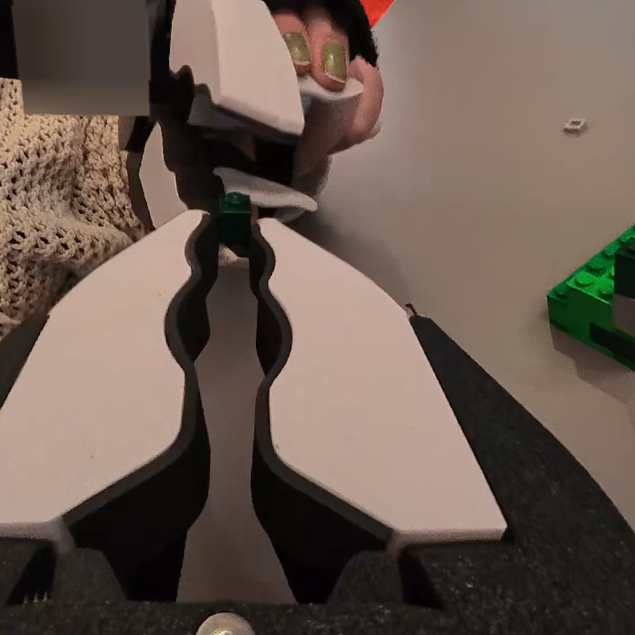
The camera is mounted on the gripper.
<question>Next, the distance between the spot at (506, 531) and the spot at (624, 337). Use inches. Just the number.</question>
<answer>5.7</answer>
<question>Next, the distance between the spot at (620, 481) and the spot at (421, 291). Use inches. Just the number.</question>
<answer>4.0</answer>
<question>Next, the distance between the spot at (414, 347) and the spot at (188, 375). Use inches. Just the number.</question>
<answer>1.4</answer>
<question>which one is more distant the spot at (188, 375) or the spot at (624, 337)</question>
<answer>spot at (624, 337)</answer>
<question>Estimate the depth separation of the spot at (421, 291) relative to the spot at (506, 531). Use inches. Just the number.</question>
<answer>7.2</answer>
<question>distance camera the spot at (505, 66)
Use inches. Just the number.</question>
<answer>14.4</answer>
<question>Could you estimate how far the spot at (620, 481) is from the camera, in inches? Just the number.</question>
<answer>7.1</answer>
